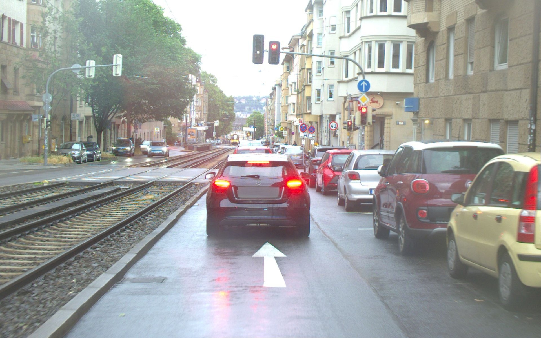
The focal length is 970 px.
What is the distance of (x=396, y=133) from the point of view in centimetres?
5570

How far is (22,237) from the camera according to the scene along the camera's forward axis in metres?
15.8

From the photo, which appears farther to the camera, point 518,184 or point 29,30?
point 29,30

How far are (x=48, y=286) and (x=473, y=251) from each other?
469 cm

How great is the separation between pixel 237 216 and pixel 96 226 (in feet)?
16.0

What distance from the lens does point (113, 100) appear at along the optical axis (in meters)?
78.7

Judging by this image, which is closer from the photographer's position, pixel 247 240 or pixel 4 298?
pixel 4 298

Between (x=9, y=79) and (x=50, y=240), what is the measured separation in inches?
1887

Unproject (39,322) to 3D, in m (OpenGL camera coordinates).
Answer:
(-1.94, -1.32, -8.16)

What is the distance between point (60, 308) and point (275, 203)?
6.96 metres

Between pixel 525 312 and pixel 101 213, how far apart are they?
14.9 meters

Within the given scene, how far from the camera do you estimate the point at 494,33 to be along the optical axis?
28230 mm

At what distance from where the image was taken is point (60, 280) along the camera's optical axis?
1099 cm

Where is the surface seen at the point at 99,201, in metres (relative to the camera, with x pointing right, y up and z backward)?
(-4.63, -0.99, -26.47)

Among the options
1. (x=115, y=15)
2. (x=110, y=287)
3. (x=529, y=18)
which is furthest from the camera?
(x=115, y=15)

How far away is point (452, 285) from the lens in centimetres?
1105

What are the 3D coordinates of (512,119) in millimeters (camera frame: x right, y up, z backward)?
(6520, 1230, -25824)

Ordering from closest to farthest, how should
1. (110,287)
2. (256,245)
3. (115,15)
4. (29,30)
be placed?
(110,287), (256,245), (29,30), (115,15)

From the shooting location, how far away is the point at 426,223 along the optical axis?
1333 cm

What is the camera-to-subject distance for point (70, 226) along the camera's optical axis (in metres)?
19.0

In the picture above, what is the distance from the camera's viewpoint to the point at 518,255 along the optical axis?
9021 millimetres

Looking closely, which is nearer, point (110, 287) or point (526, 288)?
point (526, 288)

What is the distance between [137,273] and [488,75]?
1929 cm
